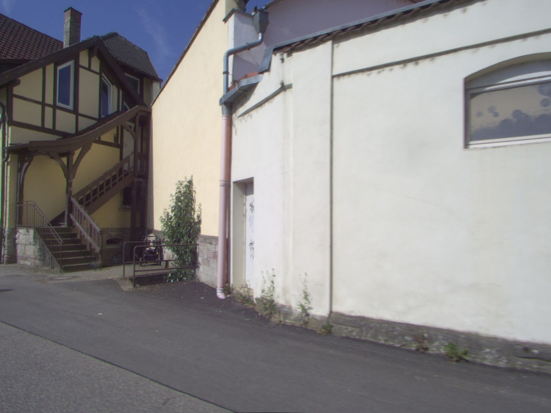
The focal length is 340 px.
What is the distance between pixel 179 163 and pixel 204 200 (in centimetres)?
267

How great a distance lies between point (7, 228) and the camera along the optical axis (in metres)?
11.0

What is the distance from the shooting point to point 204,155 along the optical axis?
828cm

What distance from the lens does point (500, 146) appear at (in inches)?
153

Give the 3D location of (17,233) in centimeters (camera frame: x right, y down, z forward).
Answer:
(-871, 89, 1110)

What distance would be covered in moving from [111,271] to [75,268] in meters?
1.12

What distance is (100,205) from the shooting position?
12.6 meters

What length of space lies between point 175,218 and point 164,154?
3.40m

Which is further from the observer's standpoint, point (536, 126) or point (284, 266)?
point (284, 266)

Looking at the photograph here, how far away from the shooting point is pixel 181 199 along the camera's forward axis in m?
9.15

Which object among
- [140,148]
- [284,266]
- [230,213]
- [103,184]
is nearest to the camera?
[284,266]

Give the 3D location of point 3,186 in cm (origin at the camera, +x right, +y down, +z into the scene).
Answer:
(-903, -64, 1097)

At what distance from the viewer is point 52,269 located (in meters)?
9.70

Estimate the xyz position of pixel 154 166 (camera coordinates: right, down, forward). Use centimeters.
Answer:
(-500, -157, 1375)

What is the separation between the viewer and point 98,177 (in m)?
13.6

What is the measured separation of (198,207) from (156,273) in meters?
2.25

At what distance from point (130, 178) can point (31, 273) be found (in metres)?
5.46

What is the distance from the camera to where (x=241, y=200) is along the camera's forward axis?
21.9ft

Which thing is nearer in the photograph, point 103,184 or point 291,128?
point 291,128

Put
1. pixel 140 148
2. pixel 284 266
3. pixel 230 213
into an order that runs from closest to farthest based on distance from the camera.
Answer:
pixel 284 266
pixel 230 213
pixel 140 148

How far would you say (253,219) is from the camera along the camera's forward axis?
21.1 ft

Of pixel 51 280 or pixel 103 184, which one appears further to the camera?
pixel 103 184

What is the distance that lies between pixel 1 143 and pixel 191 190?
806cm
